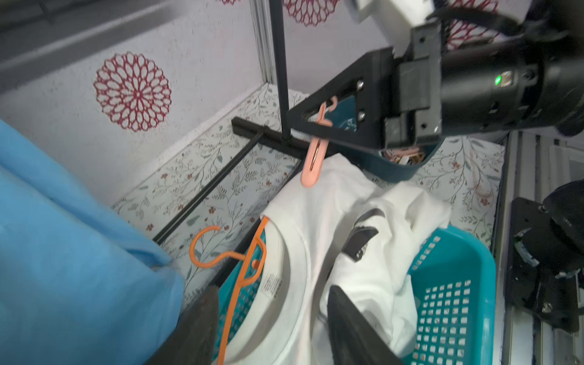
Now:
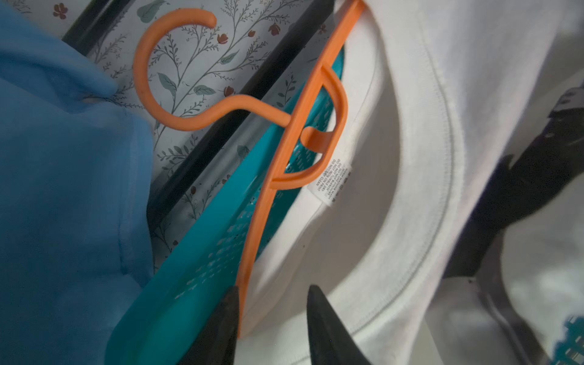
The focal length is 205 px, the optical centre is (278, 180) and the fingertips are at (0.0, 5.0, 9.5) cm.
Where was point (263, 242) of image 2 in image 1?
[235, 323]
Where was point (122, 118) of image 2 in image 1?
[171, 274]
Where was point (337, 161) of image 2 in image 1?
[272, 274]
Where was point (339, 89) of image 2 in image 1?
[263, 243]
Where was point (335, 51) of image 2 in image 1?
[260, 231]
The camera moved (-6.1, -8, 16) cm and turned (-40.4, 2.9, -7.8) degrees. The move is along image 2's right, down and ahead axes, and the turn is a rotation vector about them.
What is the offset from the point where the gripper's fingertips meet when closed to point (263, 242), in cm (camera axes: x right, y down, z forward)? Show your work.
In image 1: (235, 323)
Lens distortion: small, but non-square pixels can throw off triangulation
Depth by eye ≈ 11.6 cm
Right of the camera ≈ -0.8 cm
Down from the camera ≈ 3.3 cm
Offset = (right, down, depth) − fingertips = (-0.8, 3.3, 11.6) − (0.0, 5.0, 9.5) = (-0.8, -1.7, 2.1) cm
Between the fingers? no
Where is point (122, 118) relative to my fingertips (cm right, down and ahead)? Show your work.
In image 1: (171, 274)
Lens distortion: small, but non-square pixels can throw off triangulation
Depth by eye ≈ 18.4 cm
Right of the camera ≈ -13.9 cm
Down from the camera ≈ -5.3 cm
Offset = (right, down, depth) − fingertips = (-13.9, -5.3, 18.4) − (0.0, 5.0, 9.5) = (-13.9, -10.3, 8.9) cm
Between the fingers? no
